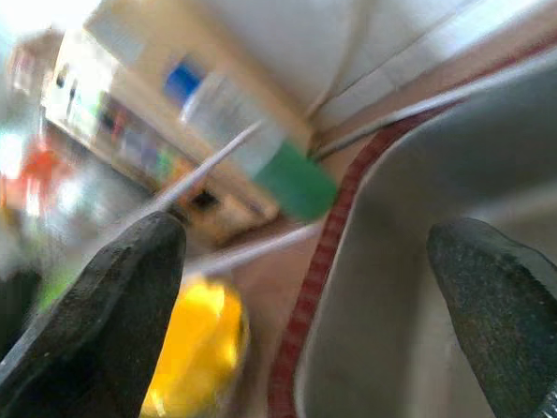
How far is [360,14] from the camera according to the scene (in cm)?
40.7

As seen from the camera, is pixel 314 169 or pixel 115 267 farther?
pixel 314 169

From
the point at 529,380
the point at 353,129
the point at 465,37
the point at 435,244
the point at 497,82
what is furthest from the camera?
the point at 353,129

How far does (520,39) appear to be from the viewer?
13.32 inches

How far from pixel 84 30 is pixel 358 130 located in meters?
0.299

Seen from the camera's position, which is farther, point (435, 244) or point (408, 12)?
point (408, 12)

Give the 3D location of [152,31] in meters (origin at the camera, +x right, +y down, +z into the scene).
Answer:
(-0.125, -0.175, 0.366)

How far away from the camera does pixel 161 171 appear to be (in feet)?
1.453

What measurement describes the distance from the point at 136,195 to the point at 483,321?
0.390 metres

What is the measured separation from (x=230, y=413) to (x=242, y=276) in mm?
158

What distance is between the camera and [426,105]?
37.3cm

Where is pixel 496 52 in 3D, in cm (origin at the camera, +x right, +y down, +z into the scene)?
(20.6, -14.9, 35.3)

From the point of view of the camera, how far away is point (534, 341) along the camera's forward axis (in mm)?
64

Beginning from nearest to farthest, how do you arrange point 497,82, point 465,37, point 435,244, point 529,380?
1. point 529,380
2. point 435,244
3. point 497,82
4. point 465,37

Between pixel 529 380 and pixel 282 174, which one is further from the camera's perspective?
pixel 282 174

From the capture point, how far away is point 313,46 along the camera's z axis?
45.6cm

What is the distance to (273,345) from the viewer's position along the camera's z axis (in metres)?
0.302

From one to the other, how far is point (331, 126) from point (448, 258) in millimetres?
449

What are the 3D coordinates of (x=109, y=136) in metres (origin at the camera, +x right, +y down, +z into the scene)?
(-0.191, -0.082, 0.420)

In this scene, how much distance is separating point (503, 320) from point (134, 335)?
69 mm

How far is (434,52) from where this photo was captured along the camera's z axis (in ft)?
1.334

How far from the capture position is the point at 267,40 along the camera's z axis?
1.559 ft

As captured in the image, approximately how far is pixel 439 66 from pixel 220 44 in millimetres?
247
